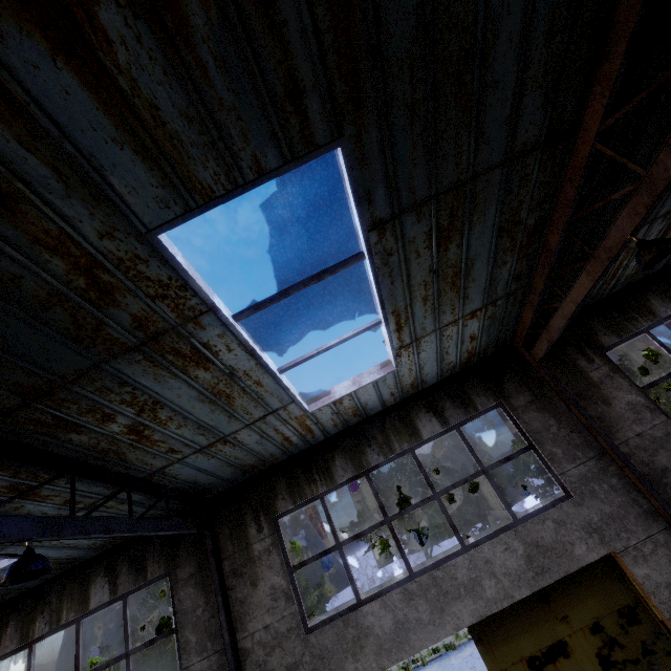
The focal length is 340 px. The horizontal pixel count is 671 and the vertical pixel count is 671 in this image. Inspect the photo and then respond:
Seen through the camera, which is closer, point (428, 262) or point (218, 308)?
point (218, 308)

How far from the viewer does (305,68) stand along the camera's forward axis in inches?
102

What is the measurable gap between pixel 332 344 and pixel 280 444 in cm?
298

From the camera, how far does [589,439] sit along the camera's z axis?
260 inches

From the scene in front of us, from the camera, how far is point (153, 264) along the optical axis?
3254mm

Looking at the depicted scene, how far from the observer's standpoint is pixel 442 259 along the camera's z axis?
15.7 feet

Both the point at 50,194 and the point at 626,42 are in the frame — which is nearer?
the point at 50,194

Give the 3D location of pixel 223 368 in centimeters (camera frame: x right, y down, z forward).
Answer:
(-157, 46, 472)

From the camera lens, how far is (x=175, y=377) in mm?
4492

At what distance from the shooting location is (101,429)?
4676 mm

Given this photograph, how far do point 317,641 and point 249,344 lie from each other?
5.69m

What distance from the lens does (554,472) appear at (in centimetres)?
654

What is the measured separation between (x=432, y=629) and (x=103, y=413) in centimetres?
639

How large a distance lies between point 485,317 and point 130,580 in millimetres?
9281

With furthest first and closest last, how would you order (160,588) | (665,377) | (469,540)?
(160,588)
(469,540)
(665,377)

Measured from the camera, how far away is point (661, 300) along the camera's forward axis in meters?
7.58

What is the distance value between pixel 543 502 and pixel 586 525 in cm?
1719

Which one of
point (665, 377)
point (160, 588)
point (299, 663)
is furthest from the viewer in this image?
point (160, 588)

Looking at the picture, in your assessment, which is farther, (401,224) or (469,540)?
(469,540)

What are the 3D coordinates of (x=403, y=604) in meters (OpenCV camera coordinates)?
(1.22, 4.85, 6.05)

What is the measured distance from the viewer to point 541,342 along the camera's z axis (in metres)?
6.79

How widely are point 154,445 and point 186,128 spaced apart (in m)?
4.75

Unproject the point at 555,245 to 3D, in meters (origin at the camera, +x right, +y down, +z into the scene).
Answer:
(3.43, -1.40, 5.23)
